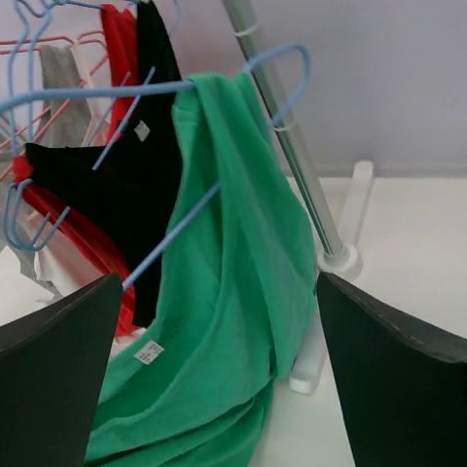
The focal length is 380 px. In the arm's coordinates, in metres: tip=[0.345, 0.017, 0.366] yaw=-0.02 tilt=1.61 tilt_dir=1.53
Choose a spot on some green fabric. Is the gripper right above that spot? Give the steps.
Green fabric: at (235, 304)
Going straight down, the gripper lands at: (342, 464)
Offset right in the image ≈ -0.028 m
Offset up in the image ≈ 0.059 m
Image right, in the arm's axes = (cos(yaw), sin(yaw)) = (cos(-0.02), sin(-0.02)) = (1.000, -0.020)
Image up, in the arm's axes = (-sin(yaw), cos(yaw)) = (0.020, 1.000)
Move = offset right × image right + offset up × image up = -0.028 × (1.000, -0.020) + 0.059 × (0.020, 1.000) = (-0.027, 0.060) m
Target = tip + move = (0.345, 0.017) + (-0.027, 0.060) = (0.318, 0.077) m
Length of the move = √((-0.027)² + 0.060²) = 0.066 m
Lined up (within 0.02 m)? 0.066 ≥ 0.02, so no
